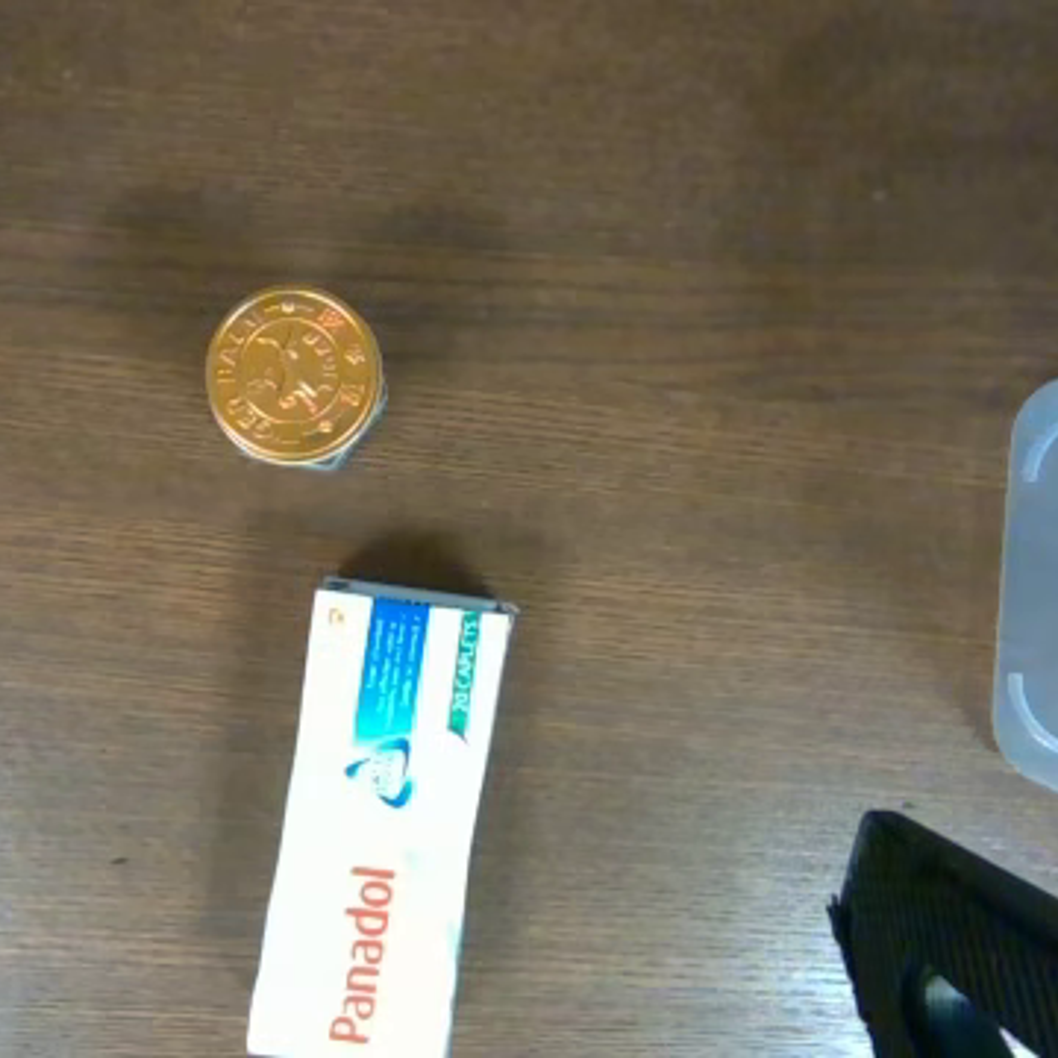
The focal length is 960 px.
- Would a gripper starting at the right edge of the image have more or less risk of hitting the gold-lidded small jar than one at the left edge?
- Less.
- Does the gold-lidded small jar appear somewhere other than left of the photo's centre?
- No.
